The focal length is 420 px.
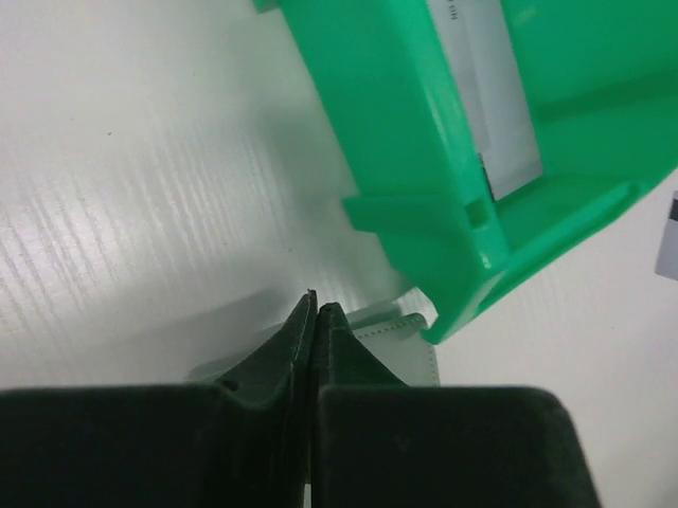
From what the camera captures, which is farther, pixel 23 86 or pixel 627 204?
pixel 627 204

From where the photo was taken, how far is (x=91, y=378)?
0.470ft

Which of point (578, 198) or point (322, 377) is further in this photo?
point (578, 198)

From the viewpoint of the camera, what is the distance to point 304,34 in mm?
145

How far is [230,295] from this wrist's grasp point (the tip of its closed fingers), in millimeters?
38

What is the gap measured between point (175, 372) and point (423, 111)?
0.125 m

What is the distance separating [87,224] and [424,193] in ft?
0.363

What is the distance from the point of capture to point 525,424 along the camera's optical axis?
32 millimetres

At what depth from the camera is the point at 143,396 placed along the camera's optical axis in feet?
0.110

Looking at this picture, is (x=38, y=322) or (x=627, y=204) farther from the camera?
(x=627, y=204)

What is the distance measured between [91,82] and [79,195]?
37mm

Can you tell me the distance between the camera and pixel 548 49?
0.584 ft

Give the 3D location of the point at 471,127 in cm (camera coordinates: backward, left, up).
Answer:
(-18.3, -5.8, 5.8)

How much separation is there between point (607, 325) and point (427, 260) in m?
0.171

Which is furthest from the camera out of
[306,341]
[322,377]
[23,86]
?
[23,86]

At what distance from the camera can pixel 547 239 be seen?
0.521ft

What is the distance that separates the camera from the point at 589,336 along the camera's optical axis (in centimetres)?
23.9

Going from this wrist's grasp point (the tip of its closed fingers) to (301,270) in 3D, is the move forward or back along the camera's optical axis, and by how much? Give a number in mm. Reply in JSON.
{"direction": "forward", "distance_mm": 19}

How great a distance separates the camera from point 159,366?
0.496 feet

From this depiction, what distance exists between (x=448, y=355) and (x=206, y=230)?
0.416 feet

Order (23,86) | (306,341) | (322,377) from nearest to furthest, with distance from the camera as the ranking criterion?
1. (322,377)
2. (306,341)
3. (23,86)

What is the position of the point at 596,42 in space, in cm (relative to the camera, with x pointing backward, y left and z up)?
(-16.2, -10.1, 8.5)

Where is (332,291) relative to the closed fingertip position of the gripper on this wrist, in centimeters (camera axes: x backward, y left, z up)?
(-2.5, -0.2, 0.5)

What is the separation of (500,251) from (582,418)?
0.649 ft

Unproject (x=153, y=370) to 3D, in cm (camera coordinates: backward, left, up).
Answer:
(-15.1, 6.9, -4.1)

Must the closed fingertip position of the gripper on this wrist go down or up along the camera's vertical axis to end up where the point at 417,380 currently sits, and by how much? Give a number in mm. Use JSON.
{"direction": "down", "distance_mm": 35}

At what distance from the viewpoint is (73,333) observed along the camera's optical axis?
0.140m
